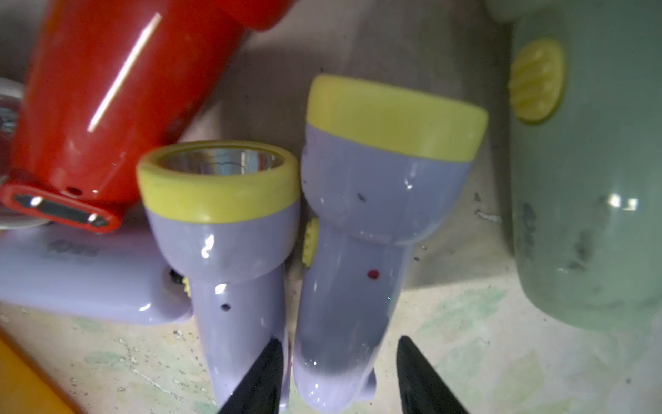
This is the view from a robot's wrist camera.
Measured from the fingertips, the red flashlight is 10.8 centimeters away.
